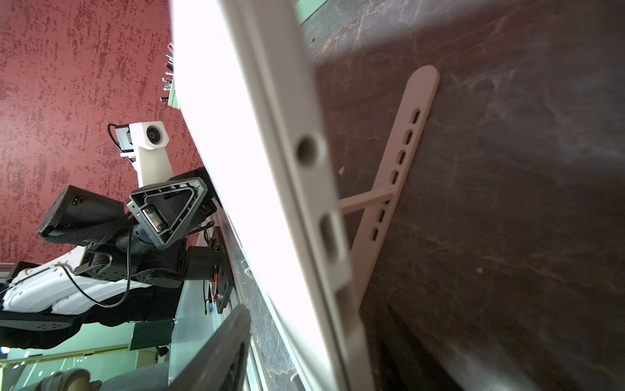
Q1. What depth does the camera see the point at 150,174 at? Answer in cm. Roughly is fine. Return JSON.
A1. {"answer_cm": 29}

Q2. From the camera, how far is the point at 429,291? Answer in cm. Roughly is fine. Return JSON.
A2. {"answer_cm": 13}

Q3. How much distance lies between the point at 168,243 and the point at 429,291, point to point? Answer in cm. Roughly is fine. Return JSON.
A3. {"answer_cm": 25}

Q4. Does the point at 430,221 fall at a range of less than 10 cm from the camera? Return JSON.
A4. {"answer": false}

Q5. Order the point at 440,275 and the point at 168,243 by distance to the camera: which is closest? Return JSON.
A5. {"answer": "point at 440,275"}

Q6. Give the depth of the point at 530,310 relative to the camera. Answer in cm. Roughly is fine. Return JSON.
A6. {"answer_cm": 9}

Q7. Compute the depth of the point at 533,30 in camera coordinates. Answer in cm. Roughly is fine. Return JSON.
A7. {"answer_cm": 11}

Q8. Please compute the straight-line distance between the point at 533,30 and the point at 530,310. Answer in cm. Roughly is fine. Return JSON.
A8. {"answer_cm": 13}

